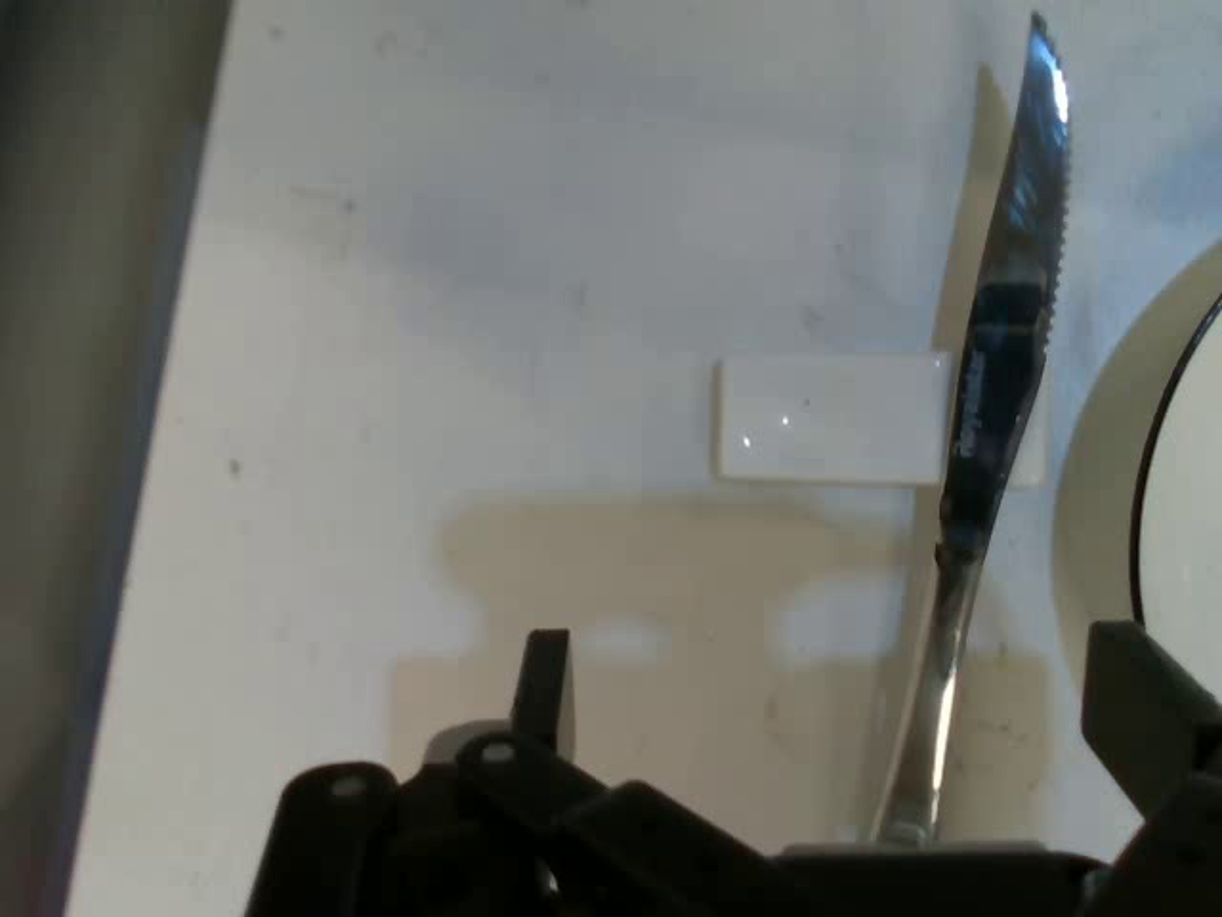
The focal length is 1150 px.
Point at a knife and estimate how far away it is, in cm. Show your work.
Pixel: (993, 419)
Endpoints: (951, 426), (1022, 440)
Size in pixels = sqrt((1022 - 951)**2 + (440 - 426)**2) = 72 px
Actual size ~ 1.6 cm
Distance from the camera = focal length * actual size / size in pixels = 1150 * 1.6 / 72 = 25.6 cm
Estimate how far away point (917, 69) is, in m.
0.280
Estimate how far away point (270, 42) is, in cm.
31.6
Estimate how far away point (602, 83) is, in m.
0.296
